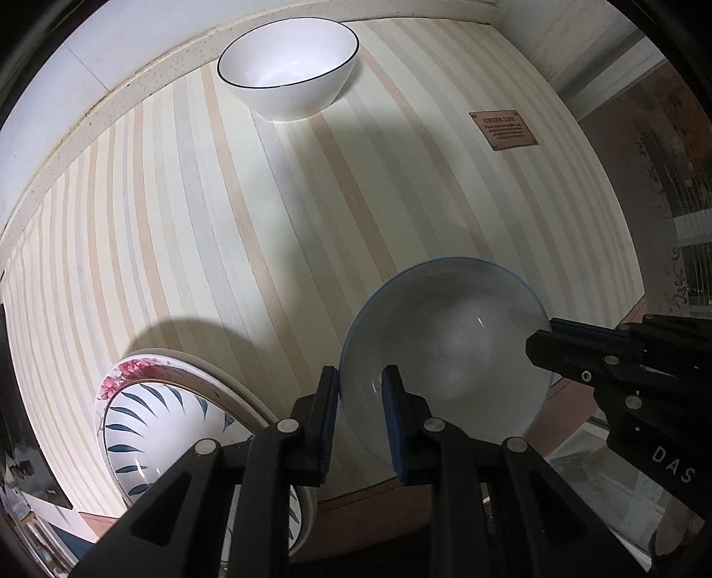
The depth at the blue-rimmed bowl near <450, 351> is 15 centimetres.
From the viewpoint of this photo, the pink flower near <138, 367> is 14 centimetres away.
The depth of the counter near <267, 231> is 19 centimetres.
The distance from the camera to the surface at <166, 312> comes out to 18 centimetres.
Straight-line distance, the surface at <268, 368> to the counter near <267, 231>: 10 centimetres.
